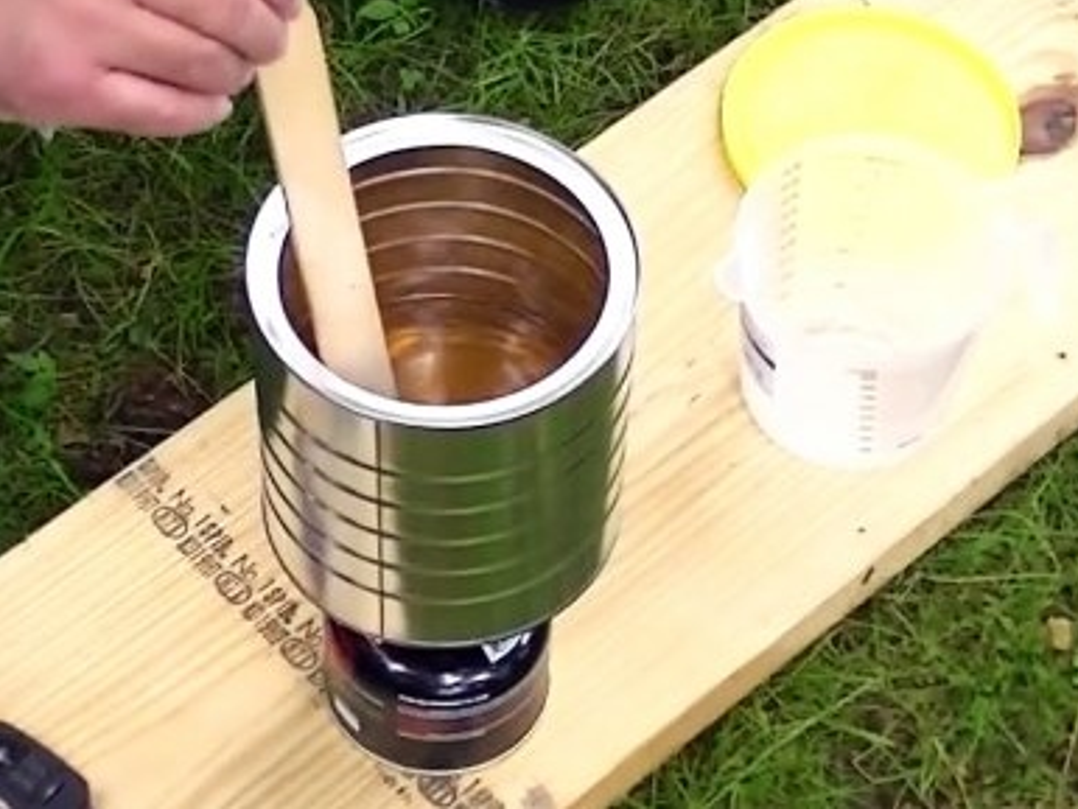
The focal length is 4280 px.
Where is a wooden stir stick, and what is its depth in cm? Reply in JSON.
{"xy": [323, 211], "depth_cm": 166.0}
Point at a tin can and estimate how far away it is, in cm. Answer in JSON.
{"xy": [469, 384], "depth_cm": 178.9}
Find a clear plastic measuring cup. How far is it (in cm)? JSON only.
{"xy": [861, 295], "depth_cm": 201.1}
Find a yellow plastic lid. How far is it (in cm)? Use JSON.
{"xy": [866, 90], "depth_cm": 208.4}
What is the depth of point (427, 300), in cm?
178.2
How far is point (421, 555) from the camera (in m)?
1.71
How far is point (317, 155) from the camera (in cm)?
165.0
